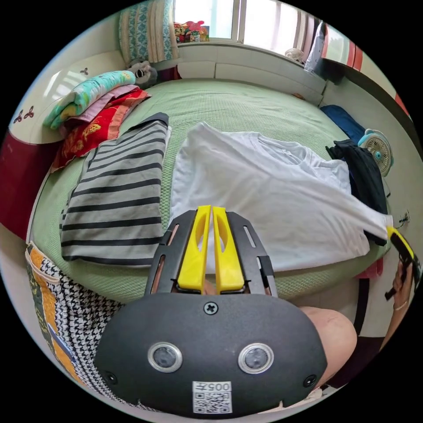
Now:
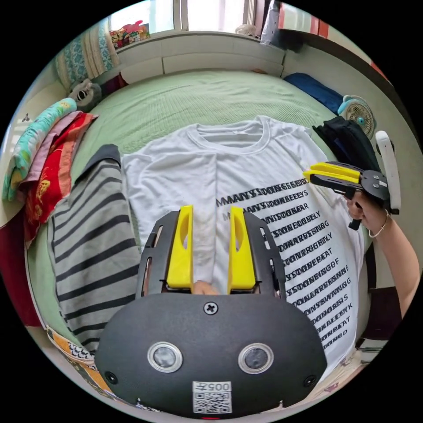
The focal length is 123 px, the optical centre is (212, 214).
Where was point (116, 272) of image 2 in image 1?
[139, 181]
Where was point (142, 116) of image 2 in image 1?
[190, 106]
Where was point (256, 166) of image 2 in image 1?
[262, 155]
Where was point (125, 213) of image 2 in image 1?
[163, 151]
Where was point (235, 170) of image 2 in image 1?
[245, 153]
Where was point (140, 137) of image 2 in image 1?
[185, 119]
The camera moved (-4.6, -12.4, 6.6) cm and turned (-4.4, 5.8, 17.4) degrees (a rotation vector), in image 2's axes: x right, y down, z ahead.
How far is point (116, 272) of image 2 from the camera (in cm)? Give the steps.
Match in image 1: (139, 181)
Lens distortion: too large to triangulate
Estimated depth: about 14.4 cm
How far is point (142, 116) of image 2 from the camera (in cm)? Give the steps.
Match in image 1: (190, 106)
Lens distortion: too large to triangulate
Estimated depth: about 34.3 cm
